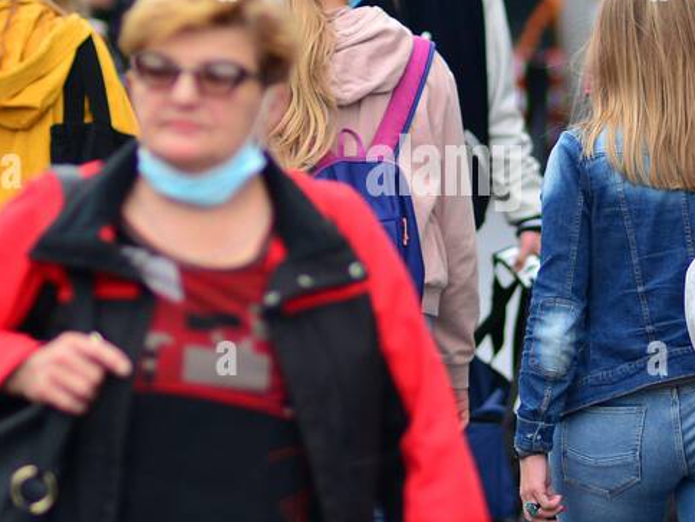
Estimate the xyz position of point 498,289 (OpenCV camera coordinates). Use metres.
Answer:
(0.37, 0.07, 12.14)

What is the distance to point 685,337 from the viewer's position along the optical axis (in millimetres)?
9763

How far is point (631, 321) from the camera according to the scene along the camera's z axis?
9.78 m

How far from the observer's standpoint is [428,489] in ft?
22.4

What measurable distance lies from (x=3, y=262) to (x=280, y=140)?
156 inches

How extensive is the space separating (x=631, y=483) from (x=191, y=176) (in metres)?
3.28

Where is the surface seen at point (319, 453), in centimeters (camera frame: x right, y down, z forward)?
(-4, 25, 652)

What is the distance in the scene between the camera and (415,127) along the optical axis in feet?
35.3

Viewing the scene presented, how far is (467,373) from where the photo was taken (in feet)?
36.7

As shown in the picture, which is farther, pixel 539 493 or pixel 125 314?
pixel 539 493

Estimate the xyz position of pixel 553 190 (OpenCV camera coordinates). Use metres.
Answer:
(0.40, -0.14, 9.83)

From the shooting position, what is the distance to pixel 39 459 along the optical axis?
254 inches

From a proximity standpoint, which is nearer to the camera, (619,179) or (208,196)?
(208,196)

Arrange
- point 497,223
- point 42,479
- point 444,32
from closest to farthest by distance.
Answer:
point 42,479 → point 444,32 → point 497,223

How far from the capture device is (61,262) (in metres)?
6.52

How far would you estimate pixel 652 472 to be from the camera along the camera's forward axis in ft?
31.9

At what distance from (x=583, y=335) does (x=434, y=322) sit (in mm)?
1239

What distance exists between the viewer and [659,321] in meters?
9.76

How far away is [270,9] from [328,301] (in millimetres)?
419

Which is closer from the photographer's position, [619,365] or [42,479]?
[42,479]

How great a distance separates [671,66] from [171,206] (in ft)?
10.5

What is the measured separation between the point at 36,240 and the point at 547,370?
3.25 meters

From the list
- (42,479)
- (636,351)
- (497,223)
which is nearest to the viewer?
(42,479)
